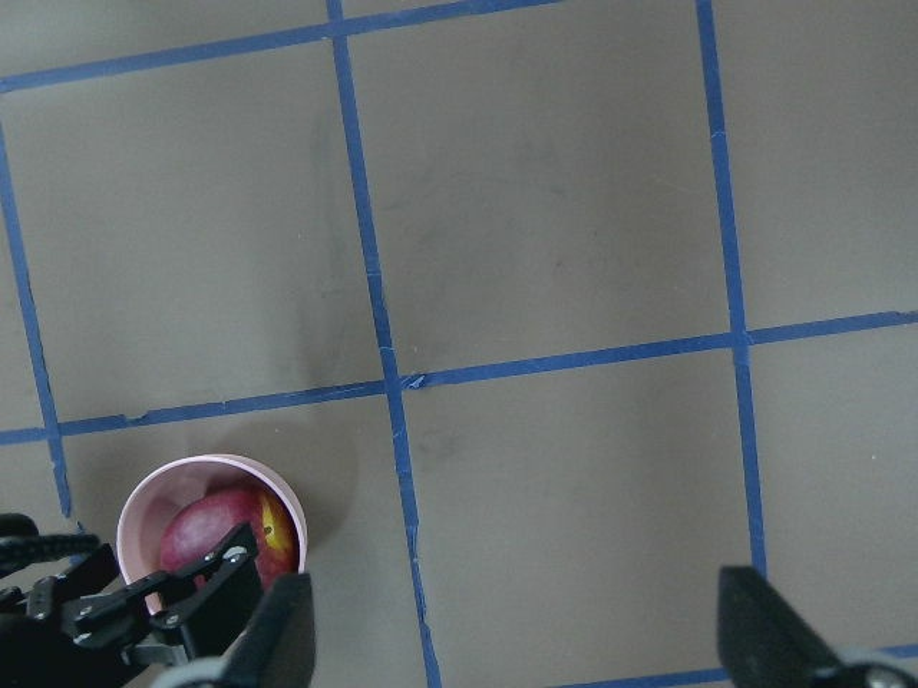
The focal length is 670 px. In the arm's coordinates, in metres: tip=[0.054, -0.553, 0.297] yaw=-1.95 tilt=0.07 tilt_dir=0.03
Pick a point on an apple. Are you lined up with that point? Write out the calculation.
Apple: pixel (202, 523)
Going straight down, the gripper lands at: (495, 411)
Gap right in the picture: about -0.183 m
Gap up in the picture: about -0.060 m
Picture right, in the arm's axes = (cos(yaw), sin(yaw)) = (cos(-1.95), sin(-1.95)) = (-0.370, -0.929)
Picture up, in the arm's axes = (-sin(yaw), cos(yaw)) = (0.929, -0.370)
Move = gap right * picture right + gap up * picture up = -0.183 * (-0.370, -0.929) + (-0.060) * (0.929, -0.370) = (0.012, 0.192) m
Goal = tip + move = (0.054, -0.553) + (0.012, 0.192) = (0.066, -0.361) m
Length of the move = sqrt(0.012^2 + 0.192^2) = 0.192 m
Lined up (within 0.02 m)? 0.192 >= 0.02, so no
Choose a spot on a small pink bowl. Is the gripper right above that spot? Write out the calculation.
Small pink bowl: pixel (182, 480)
Going straight down, the gripper lands at: (495, 411)
Gap right in the picture: about -0.212 m
Gap up in the picture: about -0.041 m
Picture right, in the arm's axes = (cos(yaw), sin(yaw)) = (cos(-1.95), sin(-1.95)) = (-0.370, -0.929)
Picture up, in the arm's axes = (-sin(yaw), cos(yaw)) = (0.929, -0.370)
Move = gap right * picture right + gap up * picture up = -0.212 * (-0.370, -0.929) + (-0.041) * (0.929, -0.370) = (0.040, 0.212) m
Goal = tip + move = (0.054, -0.553) + (0.040, 0.212) = (0.094, -0.341) m
Length of the move = sqrt(0.040^2 + 0.212^2) = 0.216 m
Lined up (within 0.02 m)? 0.216 >= 0.02, so no
